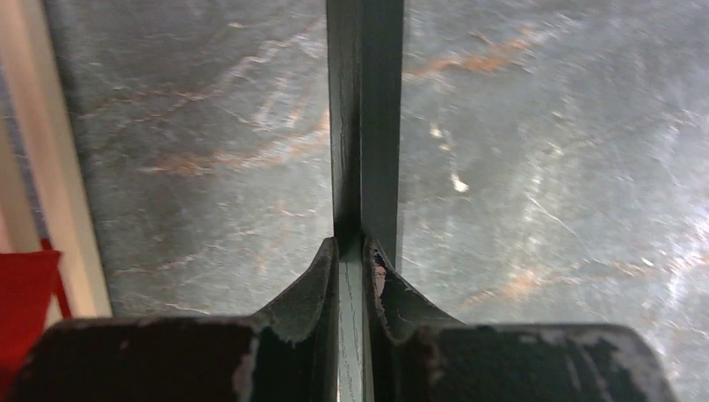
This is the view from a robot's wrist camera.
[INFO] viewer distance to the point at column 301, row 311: 8 cm.
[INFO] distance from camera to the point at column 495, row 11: 13 cm.
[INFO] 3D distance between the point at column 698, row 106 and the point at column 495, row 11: 8 cm.
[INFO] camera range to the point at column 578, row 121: 14 cm.
